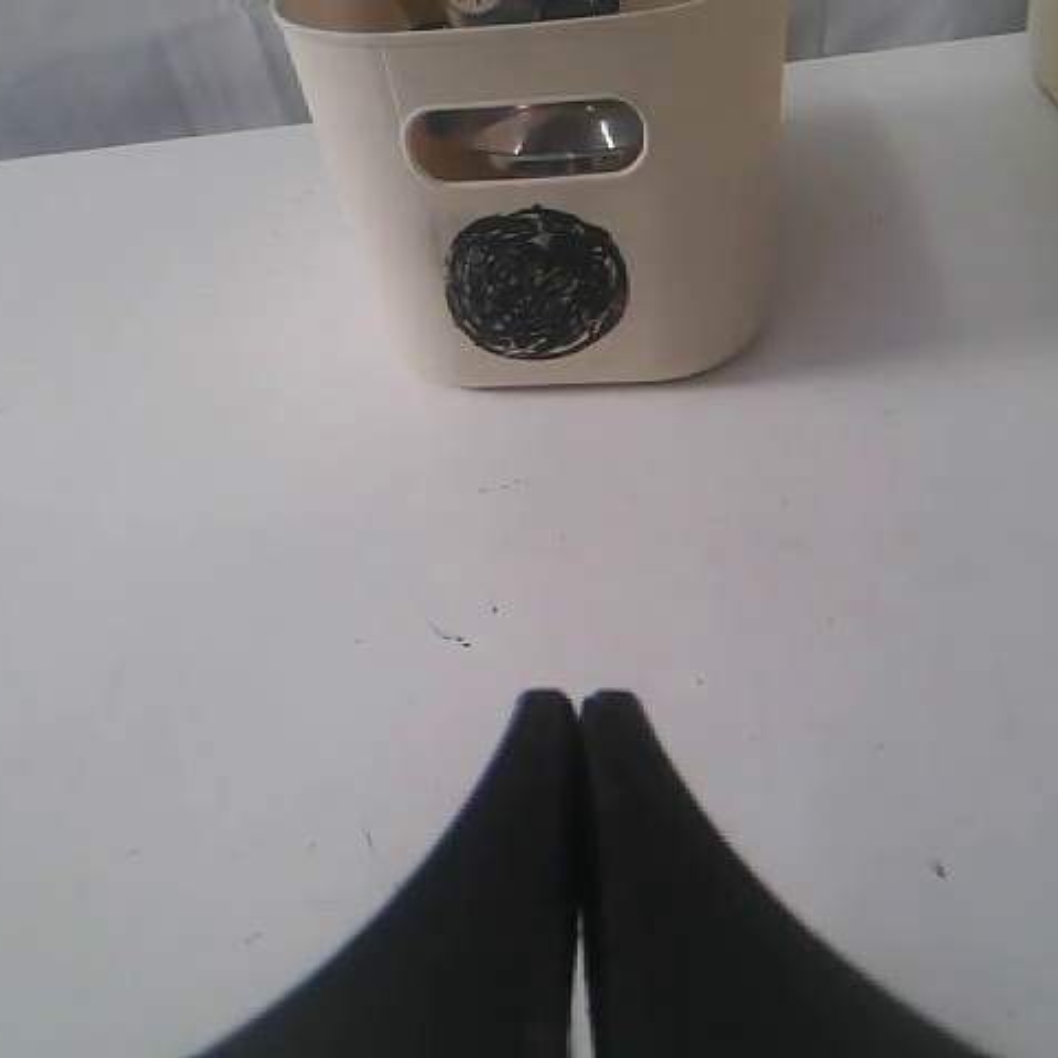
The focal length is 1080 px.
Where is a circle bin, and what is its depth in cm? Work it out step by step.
Pixel: (554, 186)
Opposite edges: (340, 192), (772, 192)
Size in pixels = 772 - 340 = 432 px
True size: about 15.5 cm
Distance = focal length * true size / size in pixels = 1080 * 15.5 / 432 = 38.8 cm
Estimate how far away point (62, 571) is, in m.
0.379
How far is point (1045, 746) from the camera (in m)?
0.279
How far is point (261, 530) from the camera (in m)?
0.385
